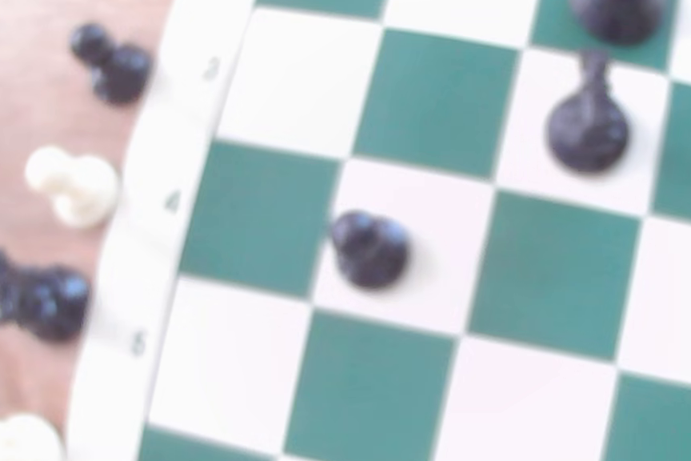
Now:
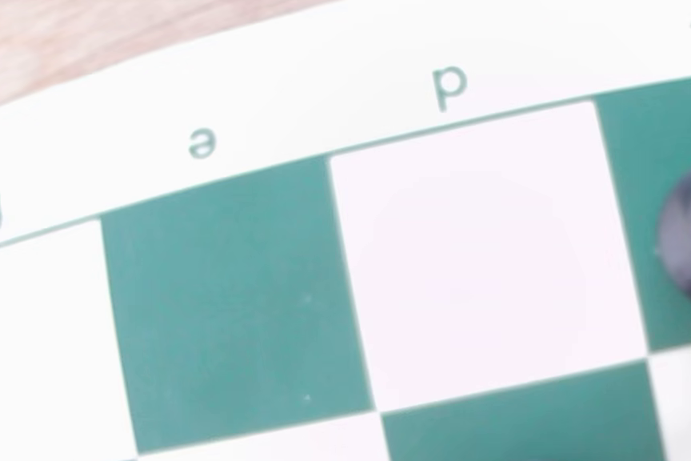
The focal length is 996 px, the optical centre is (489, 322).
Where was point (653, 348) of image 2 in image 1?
out of view
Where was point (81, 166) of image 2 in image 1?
out of view
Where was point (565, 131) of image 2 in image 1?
out of view
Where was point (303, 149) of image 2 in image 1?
out of view
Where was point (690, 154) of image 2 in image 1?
out of view
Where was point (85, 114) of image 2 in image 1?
out of view
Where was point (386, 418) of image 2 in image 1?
out of view
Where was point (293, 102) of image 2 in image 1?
out of view
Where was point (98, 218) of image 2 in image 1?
out of view
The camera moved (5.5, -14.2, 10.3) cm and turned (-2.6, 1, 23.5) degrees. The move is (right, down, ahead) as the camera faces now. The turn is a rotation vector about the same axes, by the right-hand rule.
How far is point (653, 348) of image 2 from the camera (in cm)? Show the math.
In image 1: out of view, so can't triangulate
Estimated depth: about 13.3 cm
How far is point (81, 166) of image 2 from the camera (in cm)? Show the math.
In image 1: out of view, so can't triangulate
Estimated depth: about 14.0 cm
